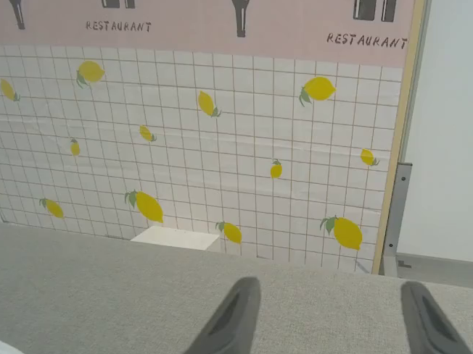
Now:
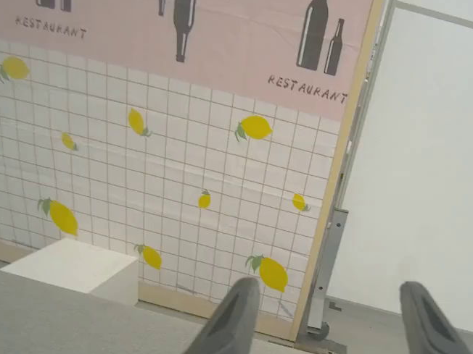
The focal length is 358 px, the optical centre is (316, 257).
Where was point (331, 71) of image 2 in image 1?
[389, 17]
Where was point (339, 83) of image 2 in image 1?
[397, 29]
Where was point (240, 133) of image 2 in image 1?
[304, 97]
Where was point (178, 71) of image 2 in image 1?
[241, 46]
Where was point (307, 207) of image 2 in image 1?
[375, 161]
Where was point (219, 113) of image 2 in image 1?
[283, 81]
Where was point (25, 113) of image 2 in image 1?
[104, 113]
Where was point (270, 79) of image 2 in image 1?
[329, 38]
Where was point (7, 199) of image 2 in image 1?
[97, 197]
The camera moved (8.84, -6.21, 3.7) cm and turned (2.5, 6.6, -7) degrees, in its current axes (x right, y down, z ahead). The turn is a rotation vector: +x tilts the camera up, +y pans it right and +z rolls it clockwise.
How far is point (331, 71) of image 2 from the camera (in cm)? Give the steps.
Same point in image 1: (389, 17)
Lens distortion: small
Without the rotation = (389, 17) rotated by (-2.5, -6.6, 7) degrees = (372, 51)
Disparity in x = 372 - 331 = 41 px
Pixels from centre = 372 - 316 = 56 px
Depth = (focal length · move right - pixels from centre · move ahead) / disparity = (358 · 8.84 - 56 · 3.7) / 41 = (3164.72 - 207.2) / 41 = 2957.52 / 41 = 72.1 cm
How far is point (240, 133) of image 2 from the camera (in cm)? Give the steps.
Same point in image 1: (304, 97)
Lens distortion: small
Without the rotation = (304, 97) rotated by (-2.5, -6.6, 7) degrees = (282, 112)
Disparity in x = 282 - 240 = 42 px
Pixels from centre = 282 - 316 = -34 px
Depth = (focal length · move right - pixels from centre · move ahead) / disparity = (358 · 8.84 - (-34) · 3.7) / 42 = (3164.72 - (-125.8)) / 42 = 3290.52 / 42 = 78.3 cm
